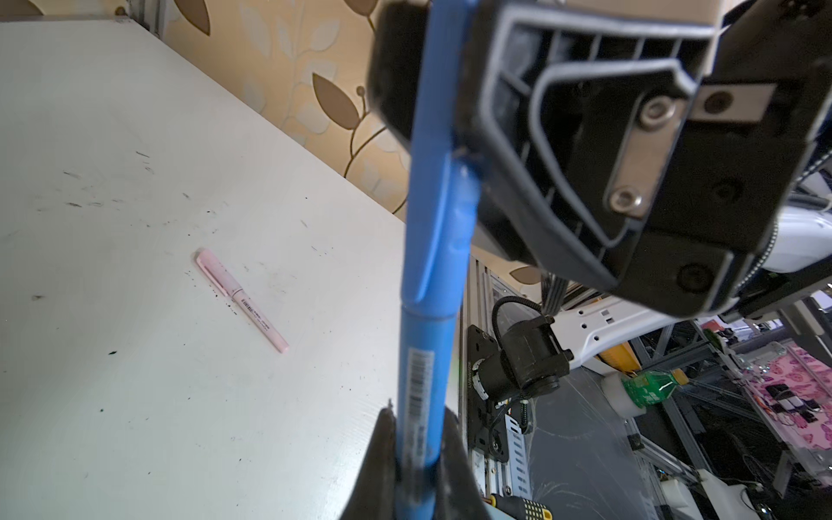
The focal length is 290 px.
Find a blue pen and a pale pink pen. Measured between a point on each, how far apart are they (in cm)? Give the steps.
Blue pen: pixel (443, 197), depth ≈ 4.9 cm
Pale pink pen: pixel (209, 264), depth ≈ 31.3 cm
Gap across the image ≈ 22.8 cm
Depth gap = 31.3 − 4.9 = 26.4 cm
Straight-line distance = √(gap across the image² + depth gap²) = √(22.8² + 26.4²) = 34.9 cm
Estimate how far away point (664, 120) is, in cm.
7.3
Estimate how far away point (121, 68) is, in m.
0.400
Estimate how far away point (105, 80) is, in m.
0.374
